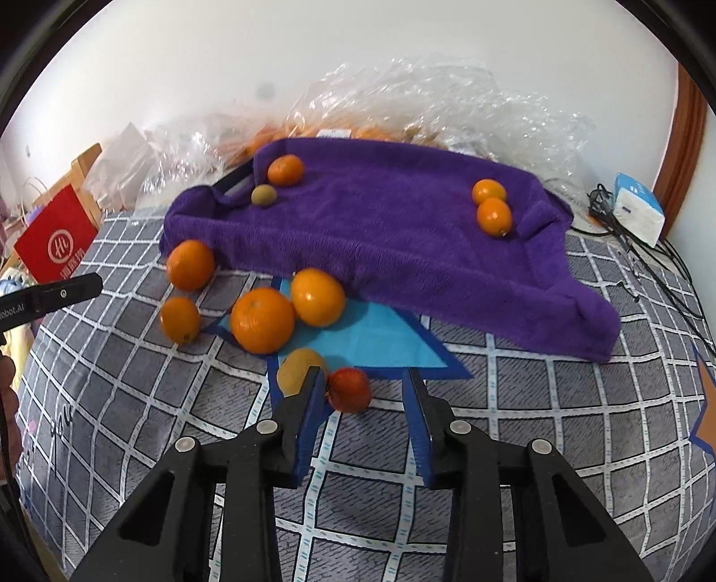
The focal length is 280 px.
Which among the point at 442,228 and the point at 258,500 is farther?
the point at 442,228

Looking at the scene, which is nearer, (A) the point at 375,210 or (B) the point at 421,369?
(B) the point at 421,369

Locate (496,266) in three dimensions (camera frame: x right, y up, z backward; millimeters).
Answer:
(101, 29, -192)

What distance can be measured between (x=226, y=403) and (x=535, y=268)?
0.759ft

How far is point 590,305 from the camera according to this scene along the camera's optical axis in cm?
12.9

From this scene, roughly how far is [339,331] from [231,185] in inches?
8.56

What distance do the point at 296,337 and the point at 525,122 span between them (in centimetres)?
39.0

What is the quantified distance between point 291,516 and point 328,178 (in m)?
0.308

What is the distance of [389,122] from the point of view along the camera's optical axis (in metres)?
0.335

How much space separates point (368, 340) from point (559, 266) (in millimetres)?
140

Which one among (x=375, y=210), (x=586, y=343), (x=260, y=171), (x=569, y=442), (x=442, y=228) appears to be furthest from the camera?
(x=260, y=171)

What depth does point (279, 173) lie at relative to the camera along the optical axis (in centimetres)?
26.4

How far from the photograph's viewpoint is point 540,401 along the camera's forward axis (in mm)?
129

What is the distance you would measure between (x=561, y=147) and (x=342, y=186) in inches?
12.51

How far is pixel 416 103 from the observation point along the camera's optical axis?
1.039ft

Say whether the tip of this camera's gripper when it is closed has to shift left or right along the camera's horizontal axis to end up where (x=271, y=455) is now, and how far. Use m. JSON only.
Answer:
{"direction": "left", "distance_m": 0.028}

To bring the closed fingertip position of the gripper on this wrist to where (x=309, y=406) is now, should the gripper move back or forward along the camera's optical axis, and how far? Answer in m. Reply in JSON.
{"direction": "back", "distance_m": 0.041}

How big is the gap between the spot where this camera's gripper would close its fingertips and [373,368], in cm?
2.3

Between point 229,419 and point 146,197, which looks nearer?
point 229,419

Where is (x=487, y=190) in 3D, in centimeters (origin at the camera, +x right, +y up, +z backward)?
(11.7, 10.7, -22.5)

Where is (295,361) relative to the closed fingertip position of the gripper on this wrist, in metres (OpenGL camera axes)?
(-0.035, 0.008, -0.003)

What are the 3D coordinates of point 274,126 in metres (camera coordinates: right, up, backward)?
(-0.140, 0.280, -0.353)

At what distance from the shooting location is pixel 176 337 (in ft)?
0.495

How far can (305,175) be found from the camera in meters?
0.297

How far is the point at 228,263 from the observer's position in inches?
7.93

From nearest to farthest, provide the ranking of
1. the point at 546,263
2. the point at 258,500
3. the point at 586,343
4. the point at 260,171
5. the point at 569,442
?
the point at 258,500
the point at 569,442
the point at 586,343
the point at 546,263
the point at 260,171

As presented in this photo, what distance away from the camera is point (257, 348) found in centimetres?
14.7
